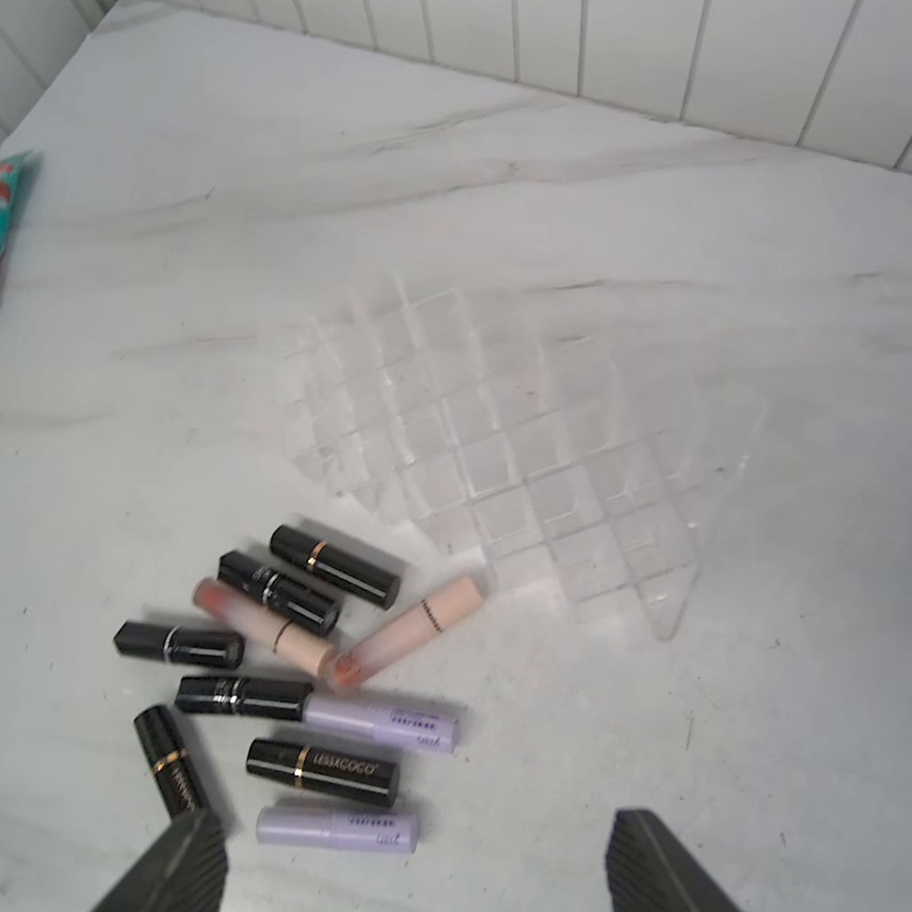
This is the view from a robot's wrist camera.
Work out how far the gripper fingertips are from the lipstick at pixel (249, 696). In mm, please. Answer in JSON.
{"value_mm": 249}

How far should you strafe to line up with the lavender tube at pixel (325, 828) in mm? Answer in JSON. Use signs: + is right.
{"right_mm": -47}

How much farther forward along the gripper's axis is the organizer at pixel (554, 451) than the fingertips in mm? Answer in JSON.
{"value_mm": 259}

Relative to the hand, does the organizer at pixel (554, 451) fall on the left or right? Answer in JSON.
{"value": "right"}

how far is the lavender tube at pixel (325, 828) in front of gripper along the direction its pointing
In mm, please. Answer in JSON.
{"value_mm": 136}

